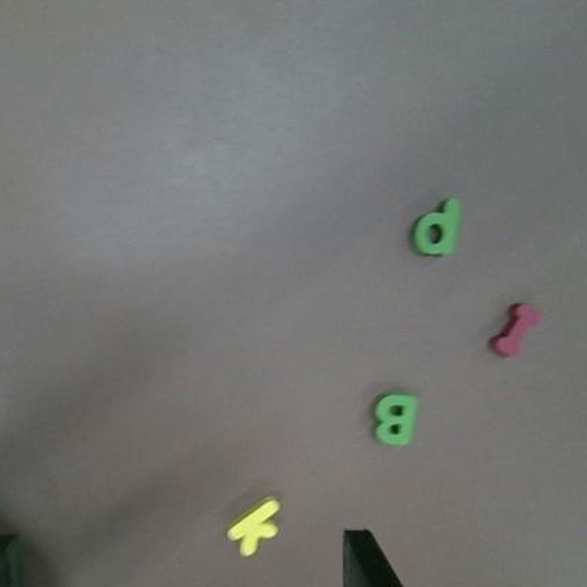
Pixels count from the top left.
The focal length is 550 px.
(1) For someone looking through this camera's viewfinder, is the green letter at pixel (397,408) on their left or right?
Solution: Right.
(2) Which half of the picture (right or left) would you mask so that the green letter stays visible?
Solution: Left.
